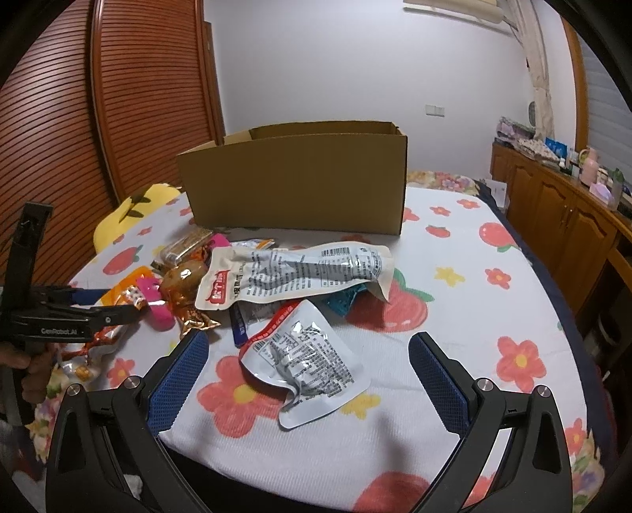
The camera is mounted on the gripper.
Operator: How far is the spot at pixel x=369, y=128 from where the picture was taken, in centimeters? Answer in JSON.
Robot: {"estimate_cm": 40.1}
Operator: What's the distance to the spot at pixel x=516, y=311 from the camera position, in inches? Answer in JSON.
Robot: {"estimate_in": 6.4}
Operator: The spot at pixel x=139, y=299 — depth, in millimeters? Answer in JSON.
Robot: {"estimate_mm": 209}
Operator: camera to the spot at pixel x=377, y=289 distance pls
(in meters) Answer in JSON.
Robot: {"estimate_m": 0.174}
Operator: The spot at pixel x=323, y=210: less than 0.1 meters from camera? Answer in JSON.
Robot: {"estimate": false}
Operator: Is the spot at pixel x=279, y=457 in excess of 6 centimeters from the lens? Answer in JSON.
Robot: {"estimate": true}
